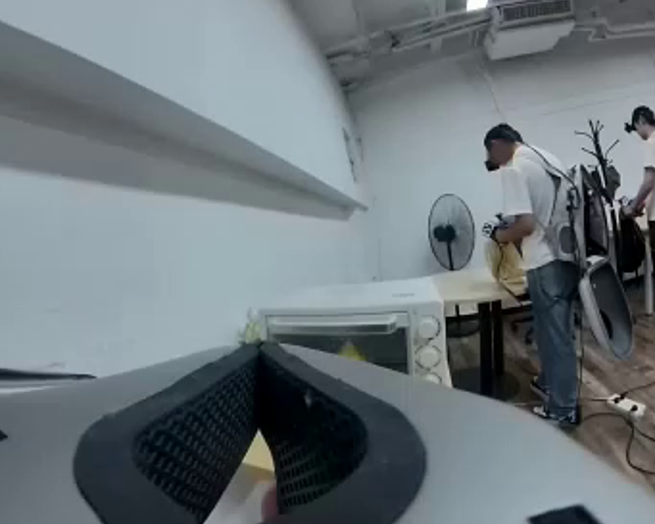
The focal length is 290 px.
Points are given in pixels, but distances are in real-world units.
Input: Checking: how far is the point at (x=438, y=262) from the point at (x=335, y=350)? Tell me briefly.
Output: Just about 2.84 m.
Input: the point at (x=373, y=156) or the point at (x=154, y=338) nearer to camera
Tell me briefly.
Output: Going with the point at (x=154, y=338).
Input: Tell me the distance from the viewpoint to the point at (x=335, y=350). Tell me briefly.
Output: Roughly 0.74 m.
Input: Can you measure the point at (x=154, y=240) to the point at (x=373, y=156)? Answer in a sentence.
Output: That's roughly 3.22 m.
